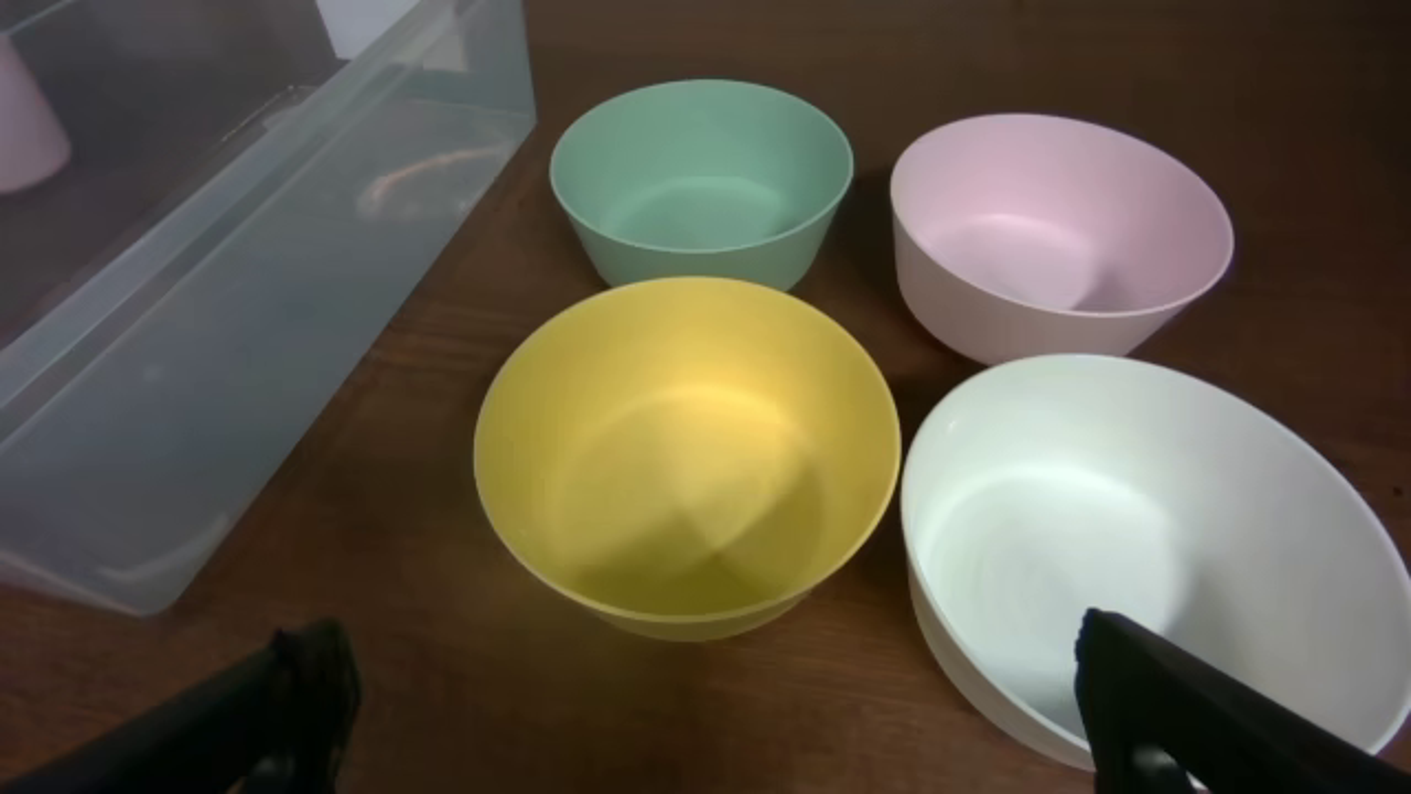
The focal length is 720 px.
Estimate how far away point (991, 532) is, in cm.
23.2
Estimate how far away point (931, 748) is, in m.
0.193
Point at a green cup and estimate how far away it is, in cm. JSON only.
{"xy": [702, 164], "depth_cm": 34.9}
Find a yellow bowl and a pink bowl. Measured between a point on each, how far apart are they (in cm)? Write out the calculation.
Yellow bowl: pixel (688, 433), depth ≈ 26.0 cm
Pink bowl: pixel (1065, 234), depth ≈ 31.3 cm
Gap in the image plane ≈ 18.6 cm
Depth gap = 31.3 - 26.0 = 5.3 cm
Distance = sqrt(gap in the image plane^2 + depth gap^2) = sqrt(18.6^2 + 5.3^2) = 19.3 cm
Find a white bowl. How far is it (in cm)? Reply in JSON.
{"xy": [1110, 488], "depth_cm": 23.7}
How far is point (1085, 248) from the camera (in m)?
0.309
